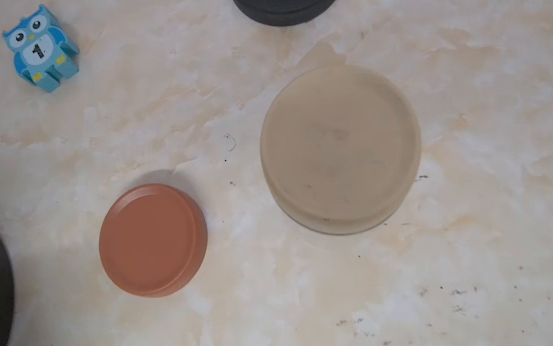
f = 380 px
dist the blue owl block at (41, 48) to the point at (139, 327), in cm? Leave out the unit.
25.0
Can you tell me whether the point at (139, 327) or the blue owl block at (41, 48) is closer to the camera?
point at (139, 327)
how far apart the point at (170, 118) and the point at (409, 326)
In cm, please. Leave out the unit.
24.8
